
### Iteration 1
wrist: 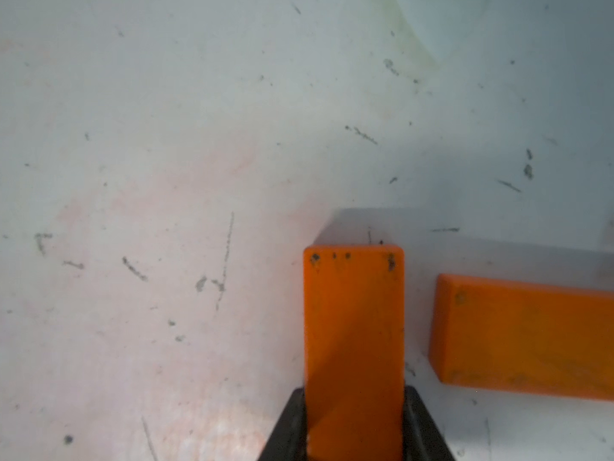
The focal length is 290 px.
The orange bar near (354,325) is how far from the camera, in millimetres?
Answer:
73 millimetres.
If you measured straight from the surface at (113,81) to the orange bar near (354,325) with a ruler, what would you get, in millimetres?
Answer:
104 millimetres.
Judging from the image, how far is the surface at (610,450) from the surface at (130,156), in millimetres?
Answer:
186 millimetres.

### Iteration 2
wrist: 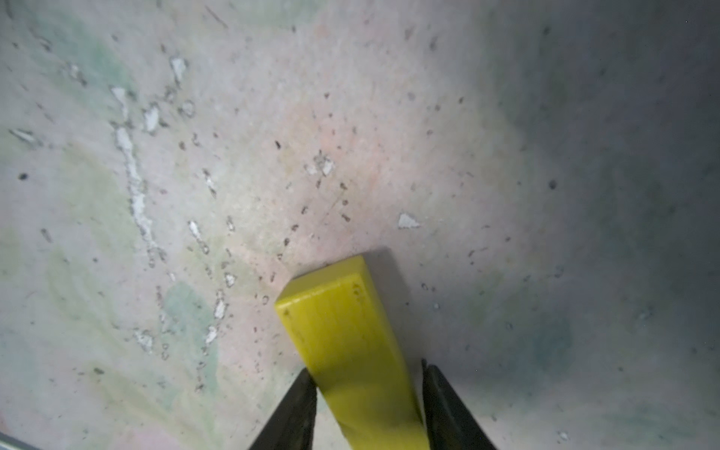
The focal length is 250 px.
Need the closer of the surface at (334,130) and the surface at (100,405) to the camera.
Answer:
The surface at (334,130).
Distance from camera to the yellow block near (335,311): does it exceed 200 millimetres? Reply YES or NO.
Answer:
NO.

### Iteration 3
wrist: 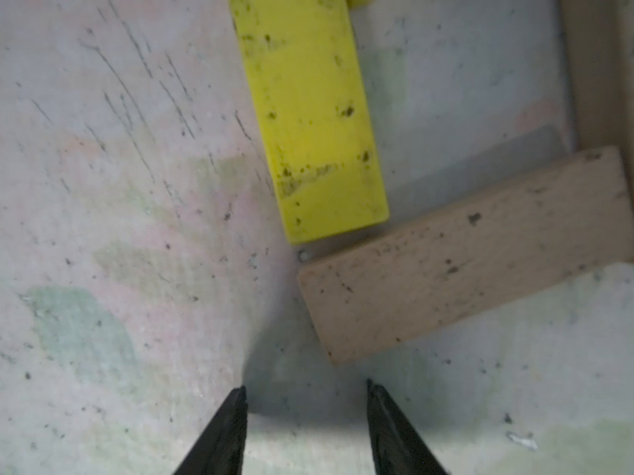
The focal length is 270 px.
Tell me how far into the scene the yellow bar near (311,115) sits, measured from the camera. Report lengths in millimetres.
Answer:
72 millimetres.
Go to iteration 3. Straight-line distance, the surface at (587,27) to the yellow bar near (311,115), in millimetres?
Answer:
78 millimetres.
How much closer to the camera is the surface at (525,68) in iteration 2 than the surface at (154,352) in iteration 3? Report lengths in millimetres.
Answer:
27 millimetres.
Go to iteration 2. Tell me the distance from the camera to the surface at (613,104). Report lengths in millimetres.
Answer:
69 millimetres.
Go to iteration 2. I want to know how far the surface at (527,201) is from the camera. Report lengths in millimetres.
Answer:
78 millimetres.
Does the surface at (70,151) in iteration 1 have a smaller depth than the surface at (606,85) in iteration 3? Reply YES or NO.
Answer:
NO.
